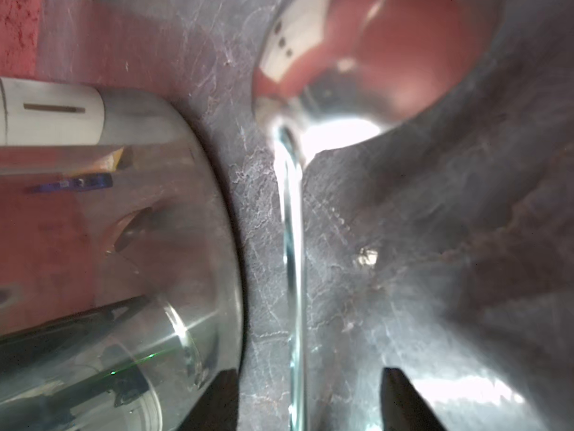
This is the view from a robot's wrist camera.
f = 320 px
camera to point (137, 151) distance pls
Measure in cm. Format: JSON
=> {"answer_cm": 16.9}
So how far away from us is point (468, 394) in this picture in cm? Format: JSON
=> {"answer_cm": 10.2}
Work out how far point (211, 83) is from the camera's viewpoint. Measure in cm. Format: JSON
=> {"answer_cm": 18.7}
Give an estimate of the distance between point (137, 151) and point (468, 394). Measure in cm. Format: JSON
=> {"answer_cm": 17.5}
